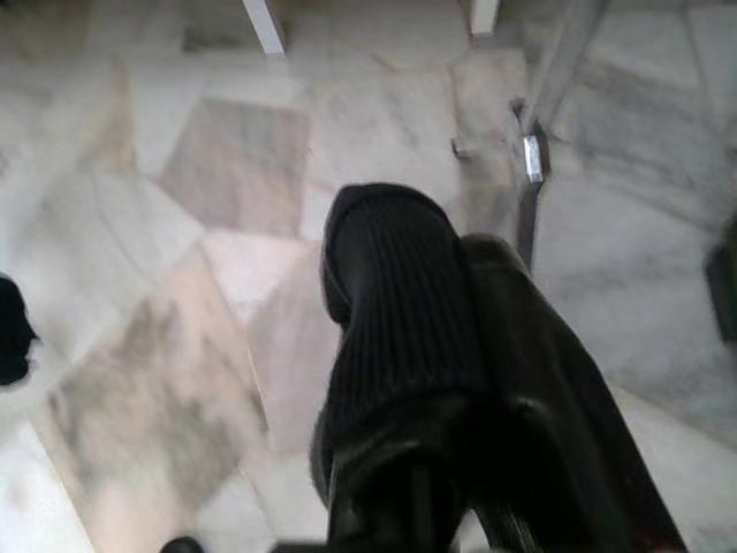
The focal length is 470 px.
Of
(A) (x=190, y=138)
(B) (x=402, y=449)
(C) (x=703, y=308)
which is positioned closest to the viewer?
(B) (x=402, y=449)

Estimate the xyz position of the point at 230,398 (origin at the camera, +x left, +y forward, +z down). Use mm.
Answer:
(211, 711, 191)

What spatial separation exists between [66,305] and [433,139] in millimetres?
691

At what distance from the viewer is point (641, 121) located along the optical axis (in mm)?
801

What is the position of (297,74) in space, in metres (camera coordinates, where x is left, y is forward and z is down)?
(0.135, 0.877, -0.373)

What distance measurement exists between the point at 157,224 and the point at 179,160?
126mm

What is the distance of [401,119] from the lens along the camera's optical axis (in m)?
0.827

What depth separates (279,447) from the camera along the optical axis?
0.682 meters

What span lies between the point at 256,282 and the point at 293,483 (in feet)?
1.019

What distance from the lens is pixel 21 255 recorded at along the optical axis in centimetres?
83.6

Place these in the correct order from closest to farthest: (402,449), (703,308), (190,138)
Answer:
(402,449)
(703,308)
(190,138)

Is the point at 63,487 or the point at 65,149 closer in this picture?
the point at 63,487

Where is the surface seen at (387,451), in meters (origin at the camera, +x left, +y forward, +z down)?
(-0.003, 0.081, 0.031)

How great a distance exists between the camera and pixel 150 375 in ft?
2.418

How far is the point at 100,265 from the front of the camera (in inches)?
31.93

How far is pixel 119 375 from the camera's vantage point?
2.437ft

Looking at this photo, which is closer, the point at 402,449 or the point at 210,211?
the point at 402,449

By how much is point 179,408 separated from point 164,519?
0.153 m

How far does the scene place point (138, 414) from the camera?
72.0cm

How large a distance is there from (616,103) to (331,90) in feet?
1.660

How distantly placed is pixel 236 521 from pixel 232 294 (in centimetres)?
33.5

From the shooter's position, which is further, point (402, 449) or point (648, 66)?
point (648, 66)

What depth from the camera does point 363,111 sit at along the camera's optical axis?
0.839m
